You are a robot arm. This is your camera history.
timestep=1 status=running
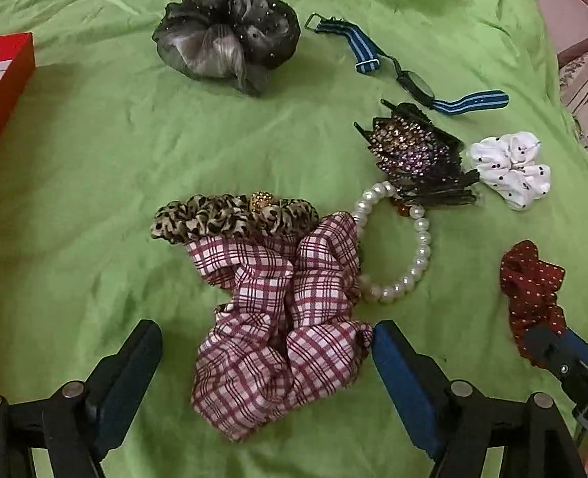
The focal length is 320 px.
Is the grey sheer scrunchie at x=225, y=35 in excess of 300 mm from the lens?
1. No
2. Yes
1
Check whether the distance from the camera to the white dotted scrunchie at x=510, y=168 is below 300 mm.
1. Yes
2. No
1
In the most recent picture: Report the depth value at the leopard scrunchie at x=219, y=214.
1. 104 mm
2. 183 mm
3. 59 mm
1
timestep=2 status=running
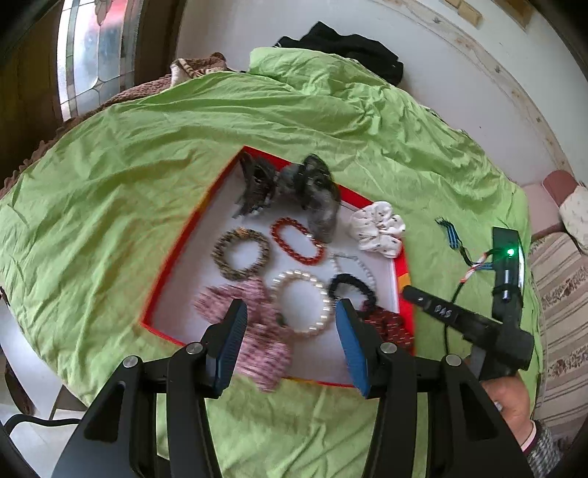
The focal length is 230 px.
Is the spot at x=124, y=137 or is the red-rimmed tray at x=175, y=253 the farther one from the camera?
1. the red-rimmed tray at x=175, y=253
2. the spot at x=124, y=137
2
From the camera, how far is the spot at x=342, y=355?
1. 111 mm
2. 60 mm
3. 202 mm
3
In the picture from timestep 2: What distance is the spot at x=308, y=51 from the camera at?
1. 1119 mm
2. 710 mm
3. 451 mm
3
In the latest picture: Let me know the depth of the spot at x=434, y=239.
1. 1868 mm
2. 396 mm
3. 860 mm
2
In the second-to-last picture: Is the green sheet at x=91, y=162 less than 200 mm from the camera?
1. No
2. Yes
2
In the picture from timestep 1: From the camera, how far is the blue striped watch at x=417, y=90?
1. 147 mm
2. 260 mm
2
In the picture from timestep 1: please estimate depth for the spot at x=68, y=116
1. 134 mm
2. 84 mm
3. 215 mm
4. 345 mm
1
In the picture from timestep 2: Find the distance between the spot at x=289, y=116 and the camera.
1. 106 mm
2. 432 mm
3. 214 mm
2
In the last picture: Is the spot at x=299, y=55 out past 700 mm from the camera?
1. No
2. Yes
1
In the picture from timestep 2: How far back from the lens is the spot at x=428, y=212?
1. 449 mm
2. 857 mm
1
